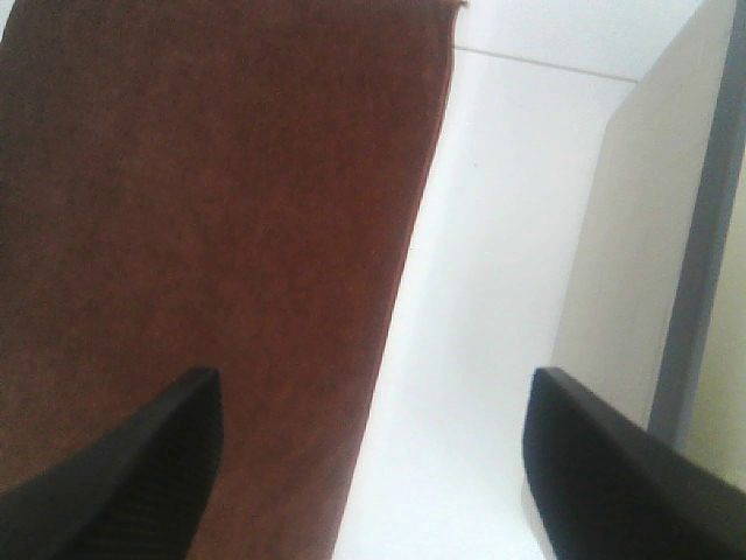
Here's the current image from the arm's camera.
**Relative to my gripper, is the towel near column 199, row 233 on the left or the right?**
left

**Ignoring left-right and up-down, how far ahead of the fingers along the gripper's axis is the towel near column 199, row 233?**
roughly 28.1 cm

